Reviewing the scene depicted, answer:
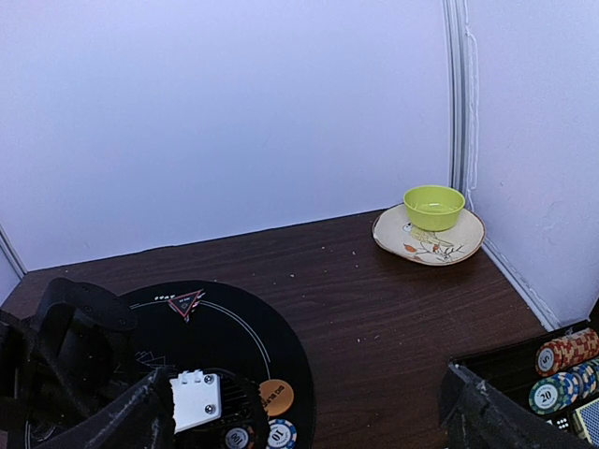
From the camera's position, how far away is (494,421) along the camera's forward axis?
0.198ft

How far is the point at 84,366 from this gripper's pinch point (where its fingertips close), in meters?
0.172

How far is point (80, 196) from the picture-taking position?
1.945 ft

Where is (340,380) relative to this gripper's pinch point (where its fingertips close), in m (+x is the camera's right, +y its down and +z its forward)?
(0.040, 0.128, 0.243)

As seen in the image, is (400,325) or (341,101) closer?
(400,325)

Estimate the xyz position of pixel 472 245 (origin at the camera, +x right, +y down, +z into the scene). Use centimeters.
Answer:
(27.1, 3.8, 46.4)

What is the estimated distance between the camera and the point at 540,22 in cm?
28.7

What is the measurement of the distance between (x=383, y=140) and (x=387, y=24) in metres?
0.225

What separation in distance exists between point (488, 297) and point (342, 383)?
0.241 metres

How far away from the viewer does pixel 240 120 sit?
554mm

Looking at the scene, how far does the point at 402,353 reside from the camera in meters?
0.352

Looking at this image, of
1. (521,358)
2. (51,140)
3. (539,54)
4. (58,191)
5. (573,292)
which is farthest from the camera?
(58,191)

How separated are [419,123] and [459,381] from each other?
0.580 metres

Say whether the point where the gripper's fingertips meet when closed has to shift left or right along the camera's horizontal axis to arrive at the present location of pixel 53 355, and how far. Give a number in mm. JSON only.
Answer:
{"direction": "left", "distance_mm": 171}

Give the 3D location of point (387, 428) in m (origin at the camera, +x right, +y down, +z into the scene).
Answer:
(0.085, 0.213, 0.271)

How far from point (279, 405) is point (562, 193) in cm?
45.9

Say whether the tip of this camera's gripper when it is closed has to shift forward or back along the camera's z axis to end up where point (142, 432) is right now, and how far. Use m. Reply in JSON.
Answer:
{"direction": "back", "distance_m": 0.020}

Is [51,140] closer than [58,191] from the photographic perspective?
Yes

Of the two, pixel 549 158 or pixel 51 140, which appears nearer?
pixel 549 158

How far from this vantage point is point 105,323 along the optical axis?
0.173m

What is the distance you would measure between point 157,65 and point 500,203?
0.676 m

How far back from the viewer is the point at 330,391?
325mm

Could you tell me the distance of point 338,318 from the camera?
0.421 metres

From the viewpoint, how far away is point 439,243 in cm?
50.2

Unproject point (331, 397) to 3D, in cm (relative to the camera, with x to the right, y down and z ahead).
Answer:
(3.1, 19.6, 31.8)

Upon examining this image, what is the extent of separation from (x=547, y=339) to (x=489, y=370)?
0.274 feet

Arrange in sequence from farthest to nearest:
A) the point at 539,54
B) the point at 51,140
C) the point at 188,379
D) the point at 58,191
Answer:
the point at 58,191
the point at 51,140
the point at 539,54
the point at 188,379
